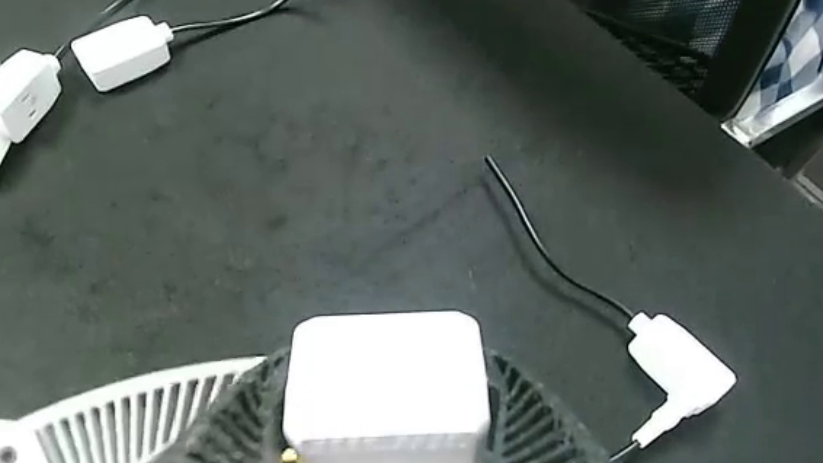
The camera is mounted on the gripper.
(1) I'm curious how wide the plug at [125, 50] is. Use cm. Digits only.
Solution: 3.7
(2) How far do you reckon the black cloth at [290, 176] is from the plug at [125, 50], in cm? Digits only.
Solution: 12.9
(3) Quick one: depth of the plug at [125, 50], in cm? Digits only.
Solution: 40.6
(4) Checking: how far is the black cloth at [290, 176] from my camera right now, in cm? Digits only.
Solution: 39.7
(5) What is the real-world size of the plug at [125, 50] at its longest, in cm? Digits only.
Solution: 5.7
